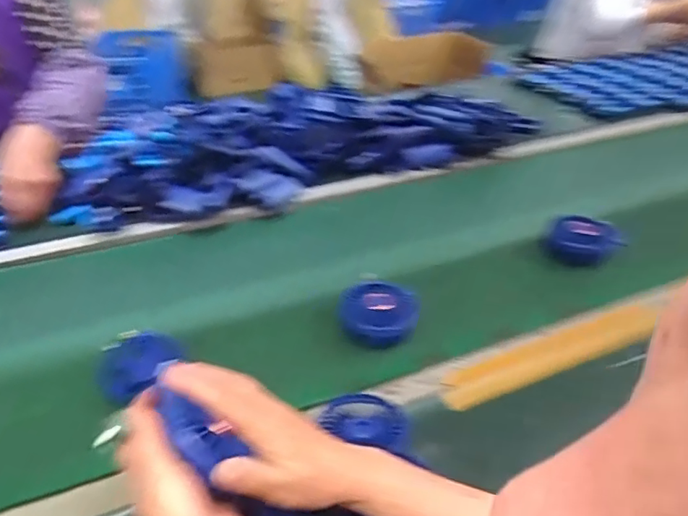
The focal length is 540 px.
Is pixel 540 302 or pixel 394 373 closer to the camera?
pixel 394 373

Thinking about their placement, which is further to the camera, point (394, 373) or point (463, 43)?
point (463, 43)

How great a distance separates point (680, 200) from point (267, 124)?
717 millimetres

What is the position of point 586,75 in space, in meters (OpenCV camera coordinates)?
(0.600, -0.455, 1.399)

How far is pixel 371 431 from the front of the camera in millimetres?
530

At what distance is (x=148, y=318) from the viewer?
0.70 m

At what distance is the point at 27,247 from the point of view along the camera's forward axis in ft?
2.49

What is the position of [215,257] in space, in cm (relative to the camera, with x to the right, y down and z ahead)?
(-19.2, 0.0, 78.7)

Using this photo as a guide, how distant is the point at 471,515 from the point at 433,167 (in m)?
0.72

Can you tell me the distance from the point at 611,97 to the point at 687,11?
536 millimetres

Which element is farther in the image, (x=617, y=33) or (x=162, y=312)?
(x=617, y=33)

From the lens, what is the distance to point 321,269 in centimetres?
77.8

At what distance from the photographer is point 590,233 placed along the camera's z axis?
0.81 meters

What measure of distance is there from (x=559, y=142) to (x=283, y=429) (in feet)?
3.10

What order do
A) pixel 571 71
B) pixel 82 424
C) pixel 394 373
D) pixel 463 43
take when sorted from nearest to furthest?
1. pixel 82 424
2. pixel 394 373
3. pixel 571 71
4. pixel 463 43

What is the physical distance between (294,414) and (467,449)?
0.624ft

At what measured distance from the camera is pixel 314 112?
1015 millimetres

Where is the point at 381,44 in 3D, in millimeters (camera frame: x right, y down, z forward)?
(131, -756, 1928)

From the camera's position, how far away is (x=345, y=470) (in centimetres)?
40.2

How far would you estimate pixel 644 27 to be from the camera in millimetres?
1567

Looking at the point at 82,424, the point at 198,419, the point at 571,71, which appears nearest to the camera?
the point at 198,419

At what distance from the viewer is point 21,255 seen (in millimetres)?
747

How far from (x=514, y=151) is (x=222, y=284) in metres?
0.64
